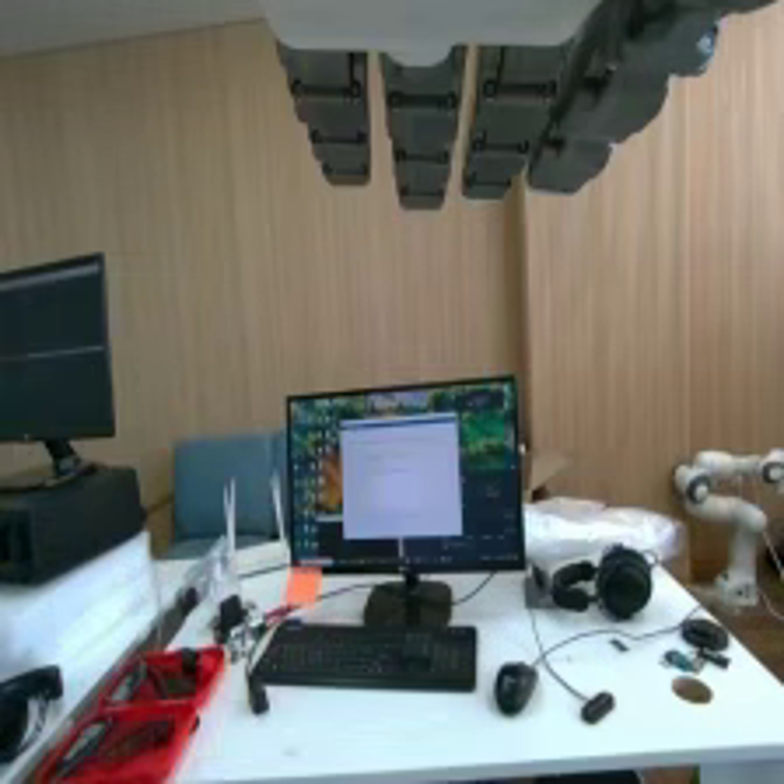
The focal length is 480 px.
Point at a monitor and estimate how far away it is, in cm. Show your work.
Position in the image: (411, 484)
Edge pixels: (293, 508), (520, 497)
Apparent span = √((520 - 293)² + (508 - 497)²) = 227 px
True span ≈ 52.7 cm
Distance = focal length × true span / apparent span = 480 × 52.7 / 227 = 111.4 cm
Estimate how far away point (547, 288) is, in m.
2.52
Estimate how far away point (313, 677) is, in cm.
91.9
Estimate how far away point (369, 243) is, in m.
2.77
